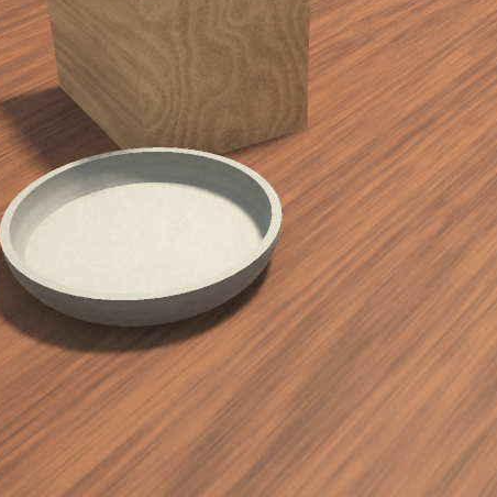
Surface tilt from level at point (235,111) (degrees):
90°
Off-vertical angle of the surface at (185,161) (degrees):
7°
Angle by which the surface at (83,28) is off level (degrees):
90°
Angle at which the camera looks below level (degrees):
35°
